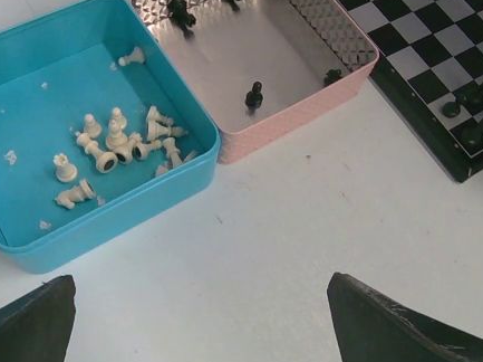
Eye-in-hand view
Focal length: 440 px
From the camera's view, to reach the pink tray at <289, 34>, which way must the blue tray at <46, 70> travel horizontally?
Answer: Right.
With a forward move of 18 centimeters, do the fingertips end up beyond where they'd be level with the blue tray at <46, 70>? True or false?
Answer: False.
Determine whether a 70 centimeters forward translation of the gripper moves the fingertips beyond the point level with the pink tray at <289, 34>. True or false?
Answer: True.
